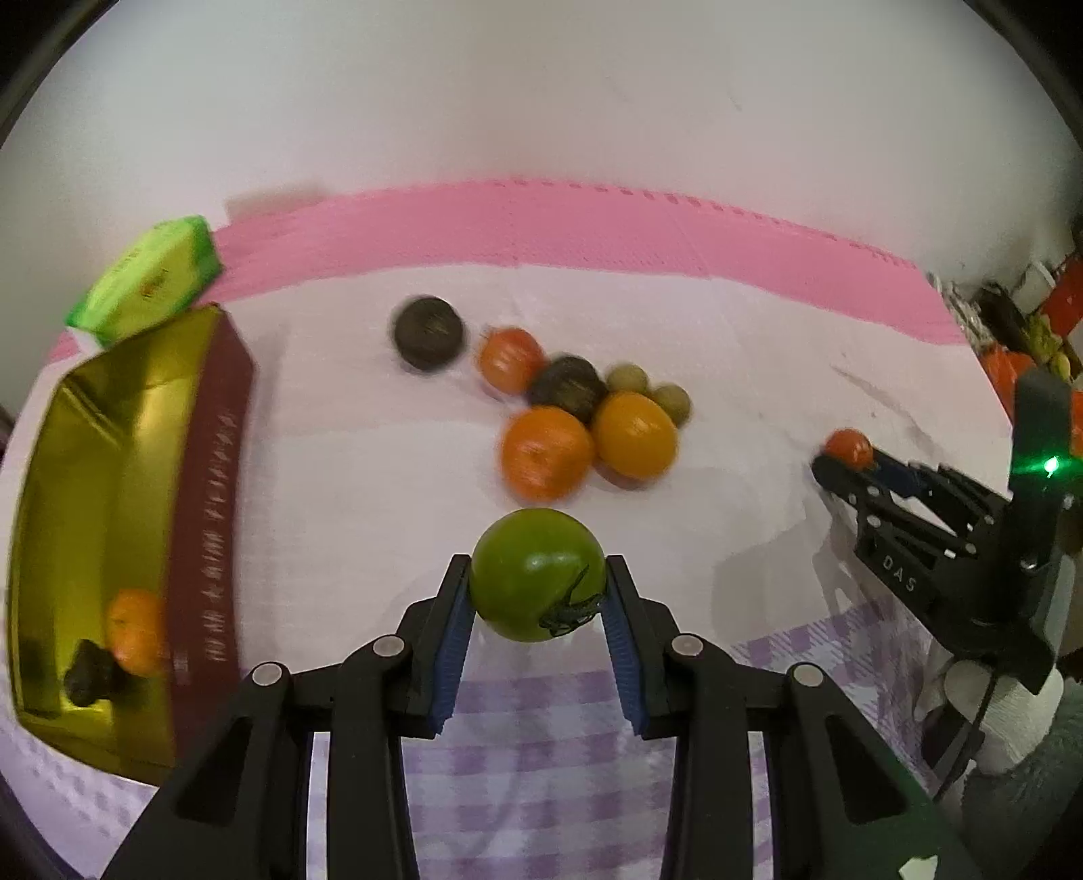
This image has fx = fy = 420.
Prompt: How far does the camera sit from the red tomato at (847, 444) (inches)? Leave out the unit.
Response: 7

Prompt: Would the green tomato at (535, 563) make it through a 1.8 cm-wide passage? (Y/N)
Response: N

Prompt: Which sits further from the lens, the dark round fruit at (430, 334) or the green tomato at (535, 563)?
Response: dark round fruit

